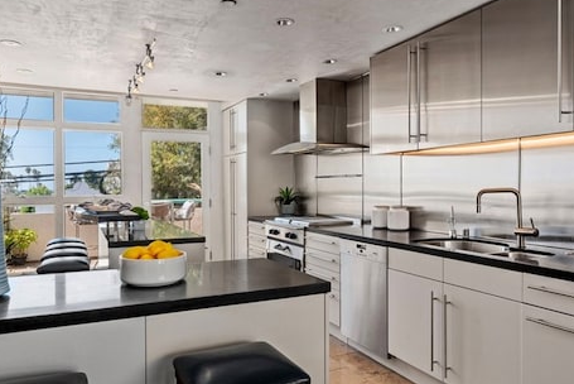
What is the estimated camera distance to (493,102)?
2.58 metres

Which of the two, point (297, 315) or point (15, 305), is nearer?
point (15, 305)

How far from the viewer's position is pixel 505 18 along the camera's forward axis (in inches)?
96.6

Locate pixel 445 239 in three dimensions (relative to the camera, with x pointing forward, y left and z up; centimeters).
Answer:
(318, -119, -35)

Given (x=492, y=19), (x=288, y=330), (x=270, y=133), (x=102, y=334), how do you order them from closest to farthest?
(x=102, y=334), (x=288, y=330), (x=492, y=19), (x=270, y=133)

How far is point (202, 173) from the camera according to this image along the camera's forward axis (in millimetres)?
6443

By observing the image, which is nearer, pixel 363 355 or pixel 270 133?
pixel 363 355

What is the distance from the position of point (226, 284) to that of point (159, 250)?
30cm

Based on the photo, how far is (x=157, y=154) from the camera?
6193 mm

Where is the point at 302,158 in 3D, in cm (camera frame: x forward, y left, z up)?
(572, -21, 46)

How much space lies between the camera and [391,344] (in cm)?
306

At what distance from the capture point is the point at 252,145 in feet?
18.4

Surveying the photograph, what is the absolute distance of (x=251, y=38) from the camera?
3201mm

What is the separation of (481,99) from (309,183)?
3066 mm

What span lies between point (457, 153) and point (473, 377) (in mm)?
1618

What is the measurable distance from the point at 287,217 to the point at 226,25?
8.60 feet

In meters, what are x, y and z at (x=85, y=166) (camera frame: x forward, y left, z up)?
(5.87, 2.74, 0.36)

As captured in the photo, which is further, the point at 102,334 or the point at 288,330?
the point at 288,330

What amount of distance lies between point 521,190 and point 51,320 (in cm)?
270

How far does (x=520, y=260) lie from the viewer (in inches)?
86.0

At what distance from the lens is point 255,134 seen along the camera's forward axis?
18.5ft

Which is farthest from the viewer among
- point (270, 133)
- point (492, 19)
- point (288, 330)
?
point (270, 133)

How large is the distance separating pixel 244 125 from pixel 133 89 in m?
1.60
